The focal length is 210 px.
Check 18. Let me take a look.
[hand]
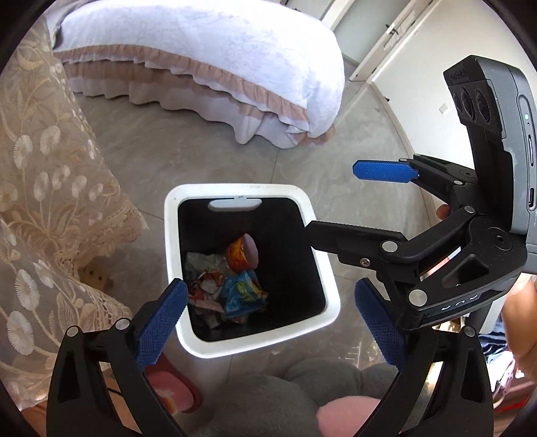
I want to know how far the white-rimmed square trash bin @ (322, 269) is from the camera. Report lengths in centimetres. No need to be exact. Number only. 27
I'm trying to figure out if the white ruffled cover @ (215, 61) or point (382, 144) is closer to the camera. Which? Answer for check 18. white ruffled cover @ (215, 61)
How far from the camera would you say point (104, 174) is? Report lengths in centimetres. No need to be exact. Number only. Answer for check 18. 18
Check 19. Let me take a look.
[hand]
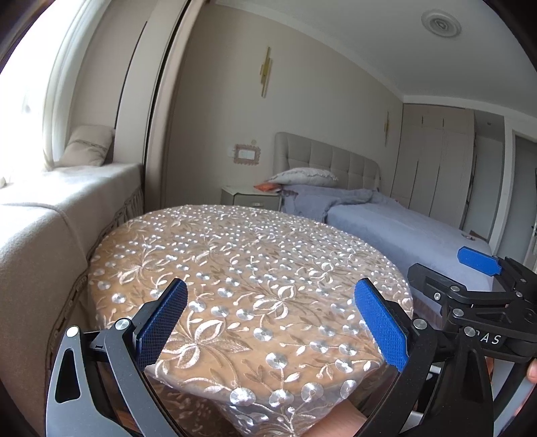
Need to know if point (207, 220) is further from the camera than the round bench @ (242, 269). Yes.
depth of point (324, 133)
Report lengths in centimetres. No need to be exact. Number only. 230
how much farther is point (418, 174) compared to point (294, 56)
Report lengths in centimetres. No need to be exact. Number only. 107
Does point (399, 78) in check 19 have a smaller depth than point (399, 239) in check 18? No.
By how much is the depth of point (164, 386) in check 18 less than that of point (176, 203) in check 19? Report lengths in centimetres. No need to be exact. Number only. 152
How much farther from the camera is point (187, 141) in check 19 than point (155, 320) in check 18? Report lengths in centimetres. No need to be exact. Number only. 158
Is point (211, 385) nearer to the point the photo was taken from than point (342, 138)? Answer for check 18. Yes.
